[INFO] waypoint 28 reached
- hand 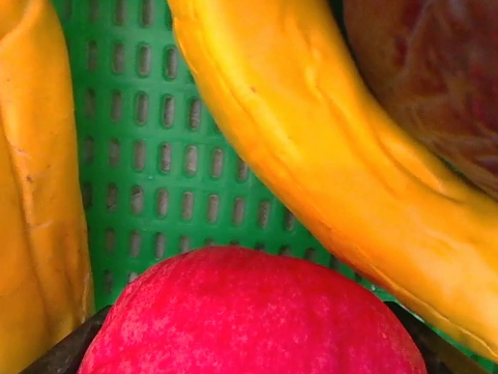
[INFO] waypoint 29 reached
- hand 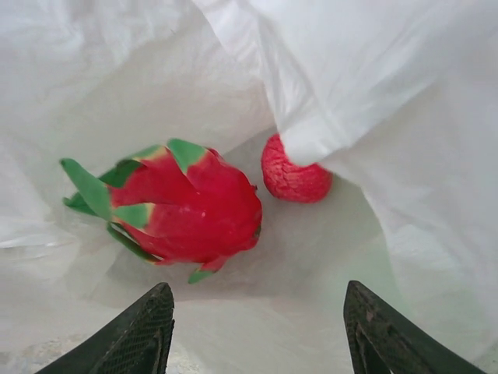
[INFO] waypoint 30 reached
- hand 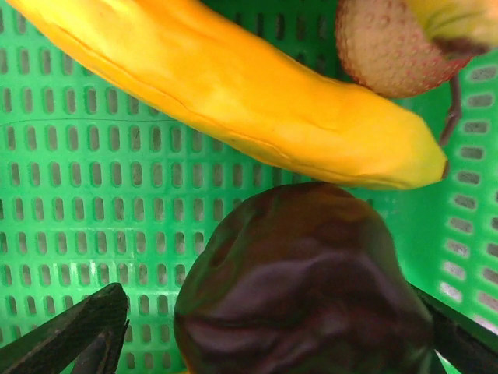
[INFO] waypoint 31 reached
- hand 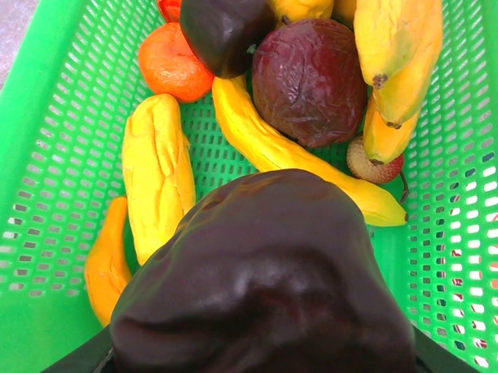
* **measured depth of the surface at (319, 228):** 69 mm
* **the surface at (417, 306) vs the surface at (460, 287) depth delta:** 27 mm
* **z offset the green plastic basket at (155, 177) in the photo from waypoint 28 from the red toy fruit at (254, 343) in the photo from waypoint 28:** 48 mm
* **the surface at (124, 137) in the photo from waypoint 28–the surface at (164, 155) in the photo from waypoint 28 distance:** 12 mm
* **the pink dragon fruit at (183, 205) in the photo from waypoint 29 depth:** 212 mm
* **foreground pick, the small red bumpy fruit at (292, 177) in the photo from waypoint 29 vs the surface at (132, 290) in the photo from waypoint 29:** the small red bumpy fruit at (292, 177) in the photo from waypoint 29
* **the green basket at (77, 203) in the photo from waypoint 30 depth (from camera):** 127 mm
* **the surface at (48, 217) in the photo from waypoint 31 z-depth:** 170 mm
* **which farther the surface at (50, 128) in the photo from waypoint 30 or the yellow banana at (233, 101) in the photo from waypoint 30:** the surface at (50, 128) in the photo from waypoint 30
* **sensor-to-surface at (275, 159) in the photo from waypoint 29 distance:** 245 mm
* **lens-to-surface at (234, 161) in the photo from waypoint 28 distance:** 108 mm
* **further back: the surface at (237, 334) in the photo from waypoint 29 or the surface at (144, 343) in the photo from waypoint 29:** the surface at (237, 334) in the photo from waypoint 29
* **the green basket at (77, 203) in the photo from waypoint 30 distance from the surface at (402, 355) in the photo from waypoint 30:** 126 mm
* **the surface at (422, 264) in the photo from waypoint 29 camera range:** 256 mm
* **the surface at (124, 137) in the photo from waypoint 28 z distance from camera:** 107 mm
